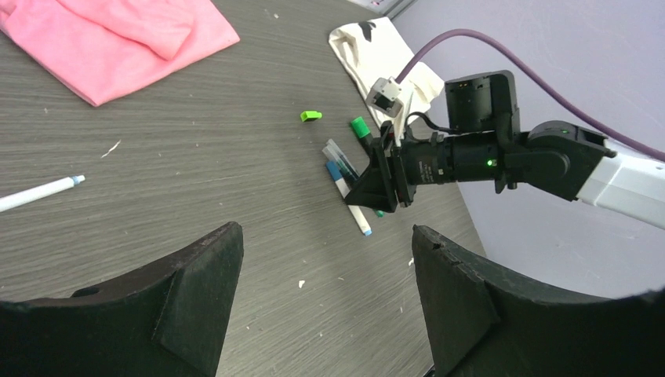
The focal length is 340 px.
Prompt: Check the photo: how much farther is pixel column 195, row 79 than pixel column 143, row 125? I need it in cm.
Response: 6.0 cm

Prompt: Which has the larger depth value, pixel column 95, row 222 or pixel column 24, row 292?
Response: Pixel column 95, row 222

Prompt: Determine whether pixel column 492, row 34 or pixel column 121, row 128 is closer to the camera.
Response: Pixel column 121, row 128

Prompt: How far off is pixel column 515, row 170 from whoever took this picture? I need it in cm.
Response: 35.2 cm

